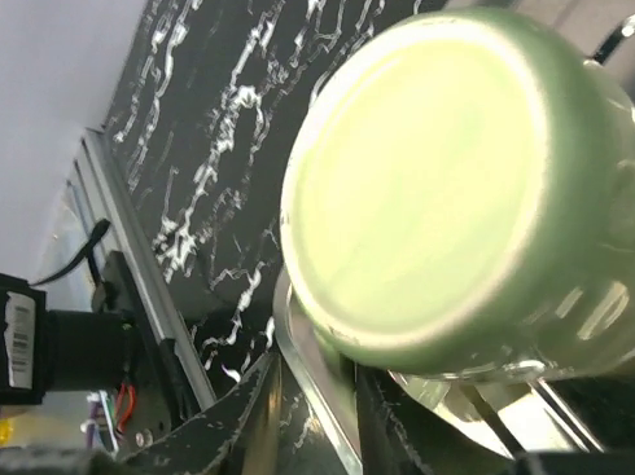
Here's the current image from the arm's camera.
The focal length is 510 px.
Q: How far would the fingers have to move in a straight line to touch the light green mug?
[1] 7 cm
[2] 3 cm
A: 1
